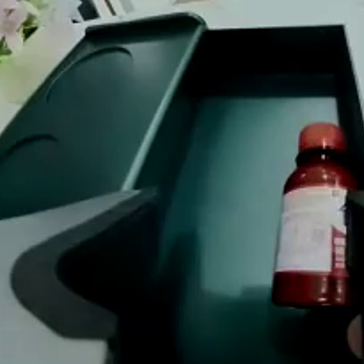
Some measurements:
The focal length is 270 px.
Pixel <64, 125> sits 0.190 m from the camera.
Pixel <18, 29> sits 0.272 m from the camera.
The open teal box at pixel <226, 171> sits 0.203 m from the camera.
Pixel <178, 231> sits 0.198 m from the camera.
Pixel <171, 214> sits 0.205 m from the camera.
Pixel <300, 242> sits 0.127 m from the camera.
